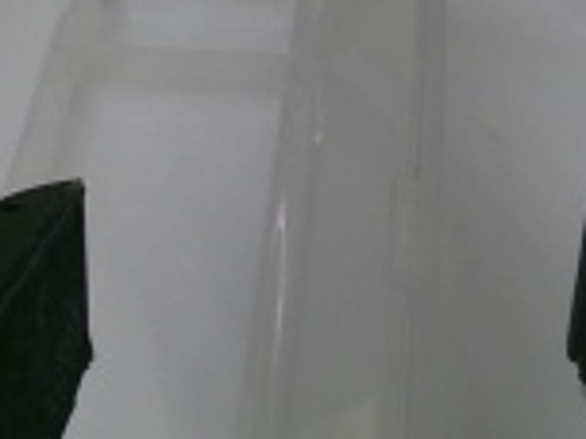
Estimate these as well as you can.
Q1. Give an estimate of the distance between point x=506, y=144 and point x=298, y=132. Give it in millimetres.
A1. 59 millimetres

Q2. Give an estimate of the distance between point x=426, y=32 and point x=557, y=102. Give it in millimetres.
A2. 89 millimetres

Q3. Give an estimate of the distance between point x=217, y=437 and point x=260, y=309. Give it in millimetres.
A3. 34 millimetres

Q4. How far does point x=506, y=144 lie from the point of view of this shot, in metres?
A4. 0.240 metres

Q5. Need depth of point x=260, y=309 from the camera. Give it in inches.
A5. 8.6 inches

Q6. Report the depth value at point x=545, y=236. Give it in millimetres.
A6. 227 millimetres

